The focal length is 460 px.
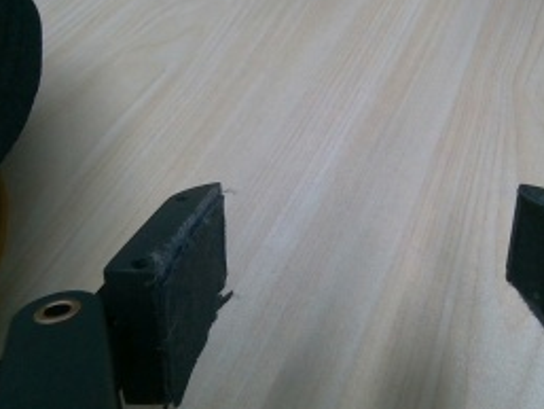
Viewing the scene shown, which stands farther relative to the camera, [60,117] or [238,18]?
[238,18]

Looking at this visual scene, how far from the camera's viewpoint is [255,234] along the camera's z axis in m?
0.157

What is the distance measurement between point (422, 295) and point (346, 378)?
33mm

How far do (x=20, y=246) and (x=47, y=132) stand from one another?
5.4 cm

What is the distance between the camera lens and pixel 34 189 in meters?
0.183

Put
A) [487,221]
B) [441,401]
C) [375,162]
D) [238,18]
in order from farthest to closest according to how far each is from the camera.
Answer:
[238,18], [375,162], [487,221], [441,401]

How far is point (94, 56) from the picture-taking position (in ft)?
0.735

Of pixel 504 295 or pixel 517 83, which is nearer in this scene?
pixel 504 295

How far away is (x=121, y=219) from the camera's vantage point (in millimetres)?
169

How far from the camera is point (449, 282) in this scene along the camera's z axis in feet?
0.447

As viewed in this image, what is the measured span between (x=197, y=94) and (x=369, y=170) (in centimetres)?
8.3

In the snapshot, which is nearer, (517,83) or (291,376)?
(291,376)

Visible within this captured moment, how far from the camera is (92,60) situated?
0.729 ft

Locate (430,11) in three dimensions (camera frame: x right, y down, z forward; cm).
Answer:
(7.7, -9.3, 21.0)

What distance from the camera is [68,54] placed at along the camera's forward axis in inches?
8.98

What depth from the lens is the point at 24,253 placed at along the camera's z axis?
0.167m

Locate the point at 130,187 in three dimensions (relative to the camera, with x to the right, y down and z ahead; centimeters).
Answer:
(-5.1, -0.6, 17.6)

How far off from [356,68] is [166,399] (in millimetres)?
158

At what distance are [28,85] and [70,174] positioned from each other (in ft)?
0.182

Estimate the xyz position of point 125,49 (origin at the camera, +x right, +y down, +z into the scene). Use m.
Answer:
(-0.068, -0.073, 0.224)

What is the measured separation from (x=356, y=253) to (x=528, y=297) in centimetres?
6.2

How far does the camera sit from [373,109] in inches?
7.11

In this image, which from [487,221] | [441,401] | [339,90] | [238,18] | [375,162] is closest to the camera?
[441,401]
